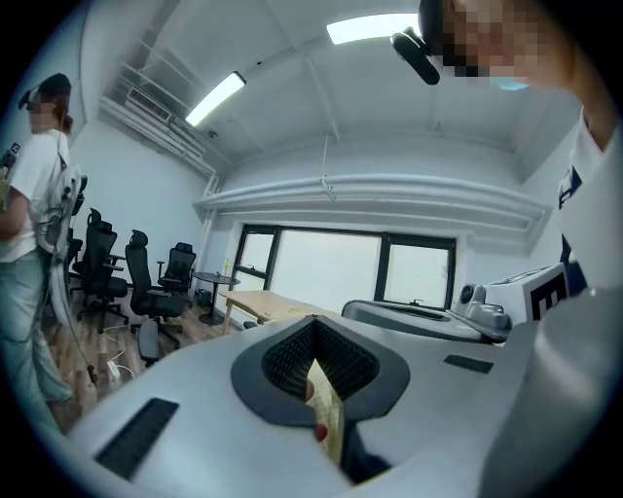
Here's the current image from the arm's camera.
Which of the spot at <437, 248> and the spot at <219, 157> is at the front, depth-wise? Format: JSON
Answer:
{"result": "spot at <437, 248>"}
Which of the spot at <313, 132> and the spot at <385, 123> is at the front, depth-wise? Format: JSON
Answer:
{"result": "spot at <385, 123>"}
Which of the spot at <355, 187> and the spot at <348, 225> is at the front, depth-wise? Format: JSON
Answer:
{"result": "spot at <355, 187>"}
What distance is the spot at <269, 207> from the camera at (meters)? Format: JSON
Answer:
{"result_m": 2.46}
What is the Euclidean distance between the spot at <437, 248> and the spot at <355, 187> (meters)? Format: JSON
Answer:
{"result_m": 1.39}
